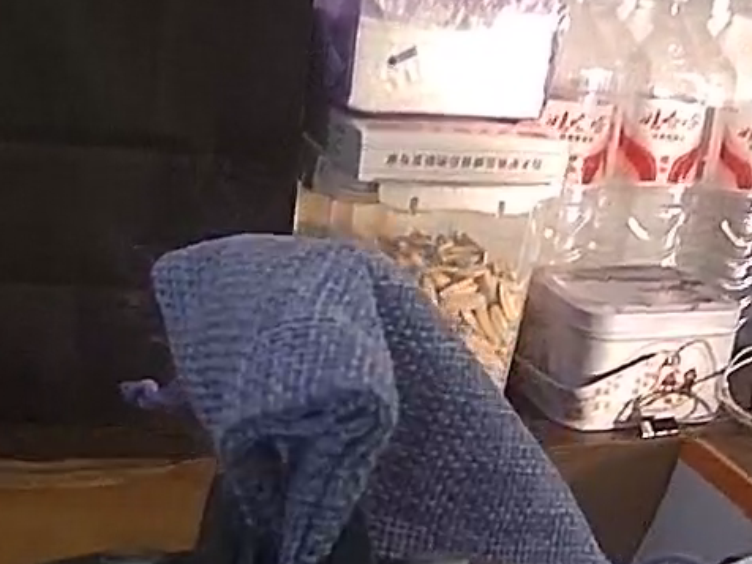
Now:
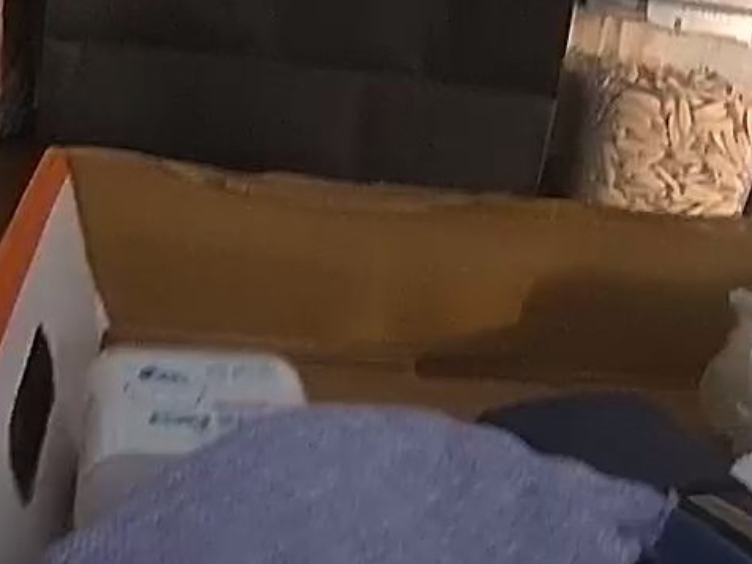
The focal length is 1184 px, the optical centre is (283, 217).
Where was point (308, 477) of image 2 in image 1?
out of view
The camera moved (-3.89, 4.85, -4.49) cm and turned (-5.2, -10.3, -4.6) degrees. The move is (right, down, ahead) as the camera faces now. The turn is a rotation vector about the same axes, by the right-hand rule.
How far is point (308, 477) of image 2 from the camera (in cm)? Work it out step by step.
Same point in image 1: out of view, so can't triangulate
Estimated depth ≈ 26.4 cm
